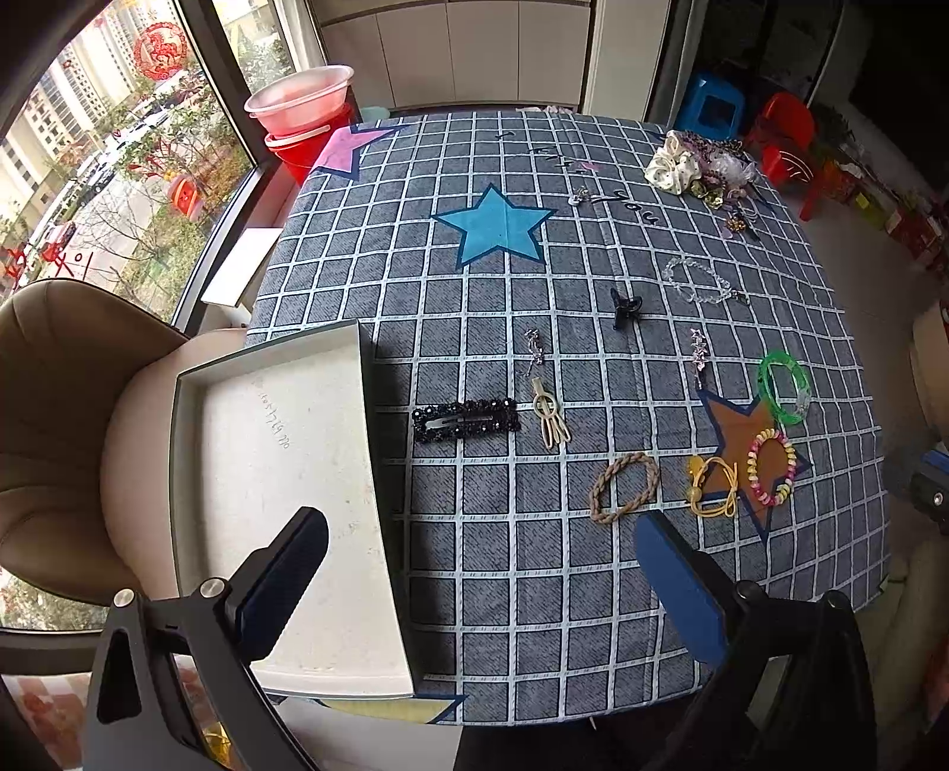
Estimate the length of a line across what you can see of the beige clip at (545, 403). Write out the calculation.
Actual span ≈ 5.5 cm
Edges: (537, 377), (559, 443)
Span in the image = √((559 - 537)² + (443 - 377)²) = 70 px
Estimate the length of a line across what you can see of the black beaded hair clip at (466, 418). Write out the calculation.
Actual span ≈ 8.1 cm
Edges: (414, 425), (516, 413)
Span in the image = √((516 - 414)² + (425 - 413)²) = 103 px
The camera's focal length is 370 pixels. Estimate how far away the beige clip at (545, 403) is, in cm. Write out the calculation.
Depth = focal length · actual span / span in the image = 370 · 5.5 / 70 = 29.1 cm
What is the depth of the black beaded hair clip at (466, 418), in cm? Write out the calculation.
Depth = focal length · actual span / span in the image = 370 · 8.1 / 103 = 29.1 cm
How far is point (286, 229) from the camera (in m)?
0.37
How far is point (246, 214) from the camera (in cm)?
99.5
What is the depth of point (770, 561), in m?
0.23
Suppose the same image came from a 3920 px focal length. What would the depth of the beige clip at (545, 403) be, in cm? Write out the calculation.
Depth = focal length · actual span / span in the image = 3920 · 5.5 / 70 = 308.0 cm
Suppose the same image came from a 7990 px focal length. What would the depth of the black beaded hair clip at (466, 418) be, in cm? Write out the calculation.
Depth = focal length · actual span / span in the image = 7990 · 8.1 / 103 = 628.3 cm
